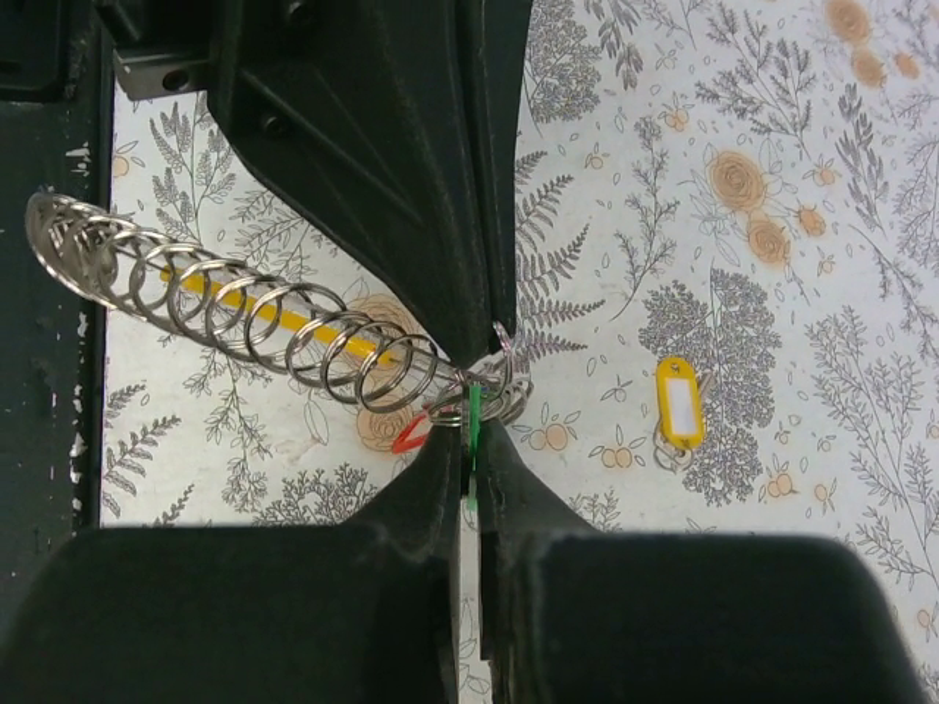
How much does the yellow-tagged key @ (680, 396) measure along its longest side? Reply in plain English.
Lengthwise, the yellow-tagged key @ (680, 396) comes in at around 47 millimetres.

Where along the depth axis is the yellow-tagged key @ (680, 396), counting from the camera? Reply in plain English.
The z-distance from the camera to the yellow-tagged key @ (680, 396) is 295 millimetres.

